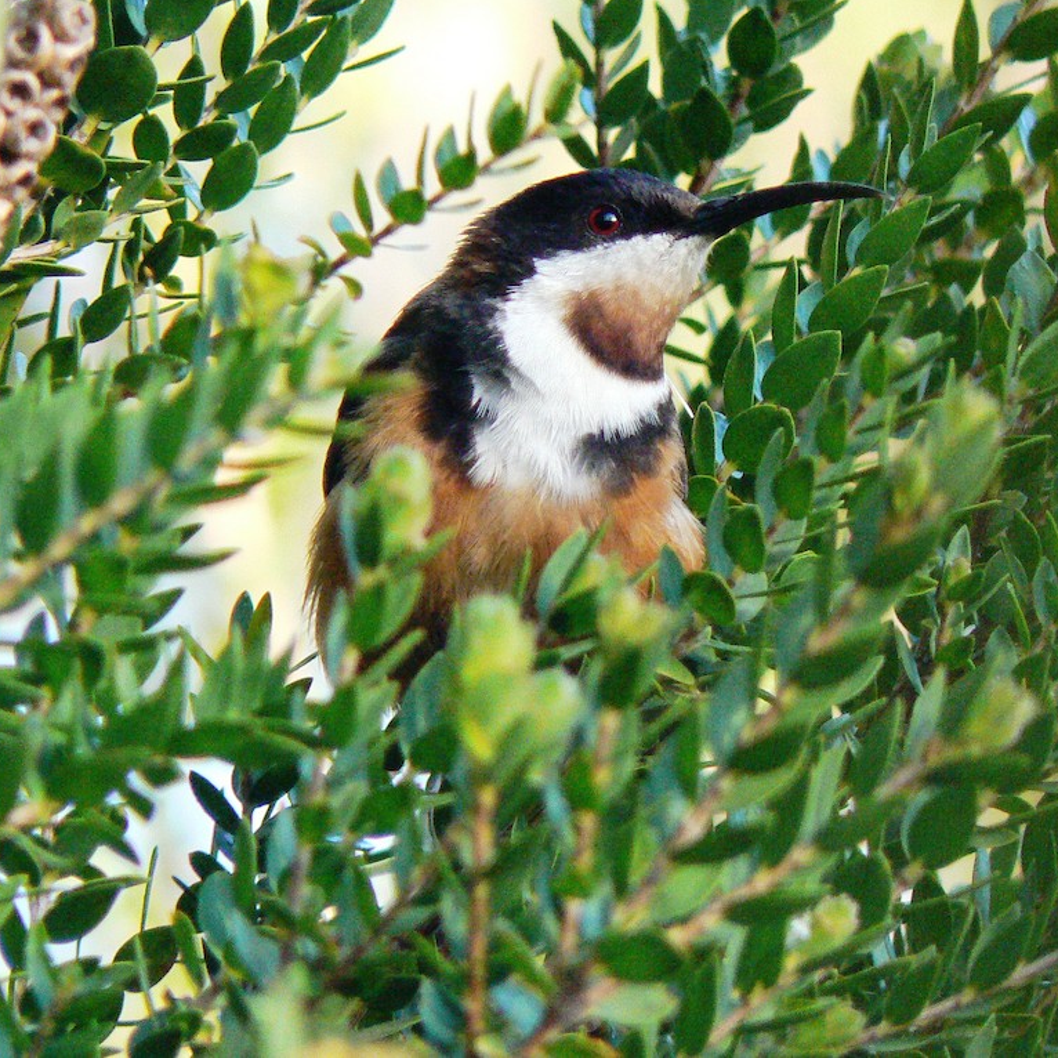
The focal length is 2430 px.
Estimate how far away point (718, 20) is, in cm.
21.9
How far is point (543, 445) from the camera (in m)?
0.273
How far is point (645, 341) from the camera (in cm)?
31.0
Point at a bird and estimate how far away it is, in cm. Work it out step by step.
Position in the image: (540, 387)
Edges: (322, 636), (685, 194)
Apparent span = sqrt((685 - 322)^2 + (636 - 194)^2) = 572 px
Actual span: about 6.7 cm
Depth = focal length * actual span / apparent span = 2430 * 6.7 / 572 = 28.5 cm
